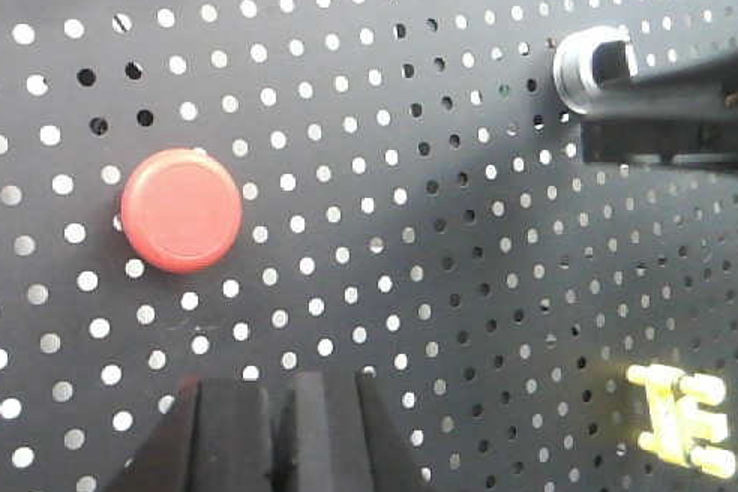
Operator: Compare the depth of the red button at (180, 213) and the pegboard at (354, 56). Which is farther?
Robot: The pegboard.
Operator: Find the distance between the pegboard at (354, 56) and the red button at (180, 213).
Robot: That's roughly 10.2 centimeters.
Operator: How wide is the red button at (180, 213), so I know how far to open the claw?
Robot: Around 4.1 centimeters across.
